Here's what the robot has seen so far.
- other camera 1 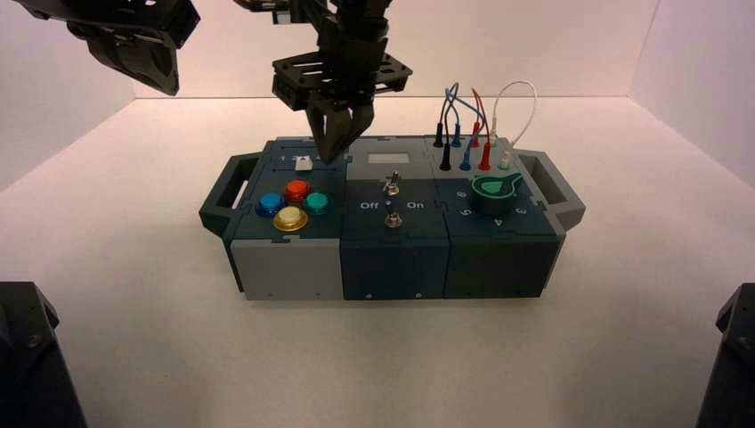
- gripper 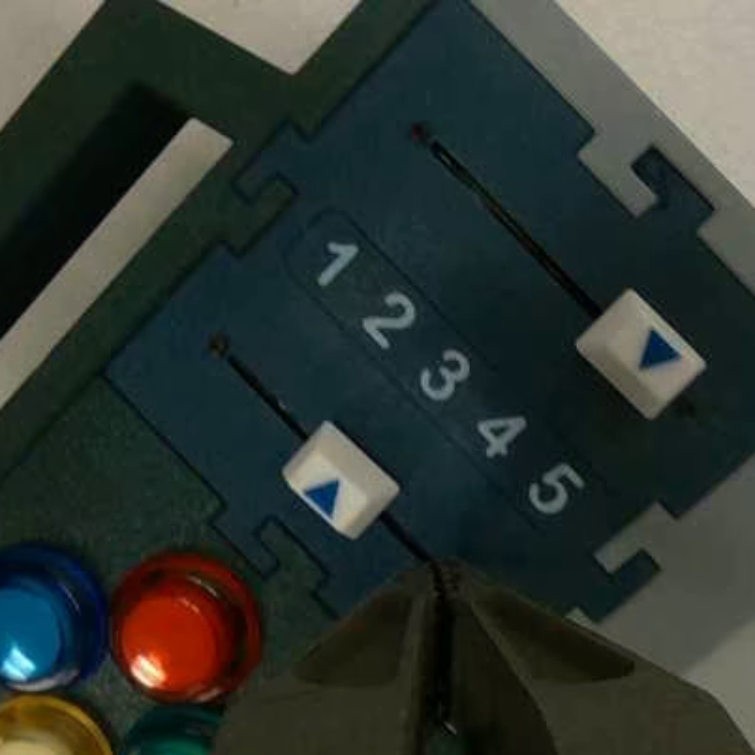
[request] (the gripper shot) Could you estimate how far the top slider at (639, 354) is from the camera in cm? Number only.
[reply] 13.2
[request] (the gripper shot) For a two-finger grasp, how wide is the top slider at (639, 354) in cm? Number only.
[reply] 1.9
